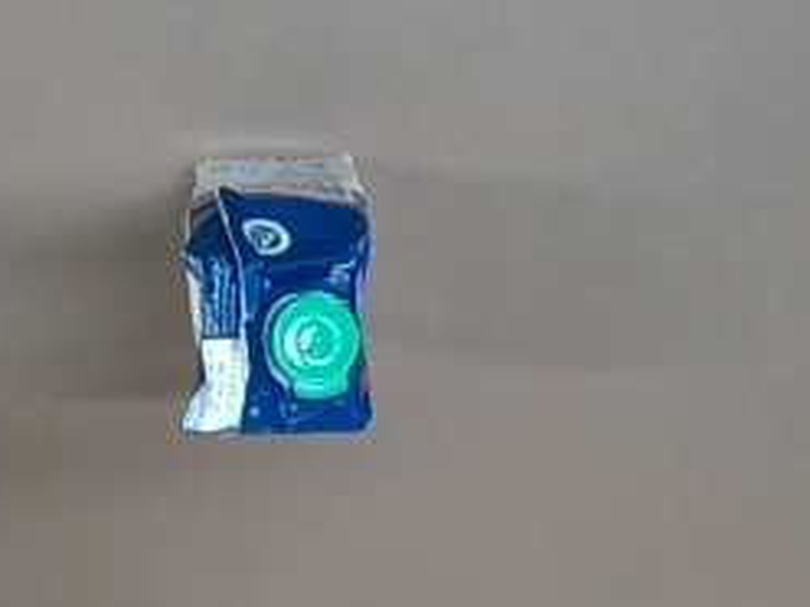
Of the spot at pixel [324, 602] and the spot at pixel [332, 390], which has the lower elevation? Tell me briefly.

It's the spot at pixel [324, 602].

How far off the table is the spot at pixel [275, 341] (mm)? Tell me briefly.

Its height is 200 mm.

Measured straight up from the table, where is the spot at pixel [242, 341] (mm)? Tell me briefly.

It's 200 mm up.

